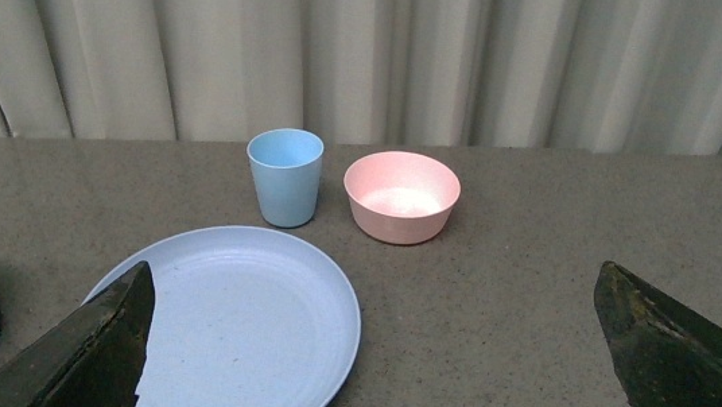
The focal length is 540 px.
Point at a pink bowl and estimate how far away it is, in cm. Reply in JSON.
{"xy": [404, 194], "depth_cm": 60.3}
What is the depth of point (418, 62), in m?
0.70
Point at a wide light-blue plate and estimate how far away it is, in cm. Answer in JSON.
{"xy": [255, 336], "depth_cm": 43.0}
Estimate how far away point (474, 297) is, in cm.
47.6
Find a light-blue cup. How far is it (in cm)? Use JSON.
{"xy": [284, 155], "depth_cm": 57.8}
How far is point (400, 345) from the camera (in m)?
0.43
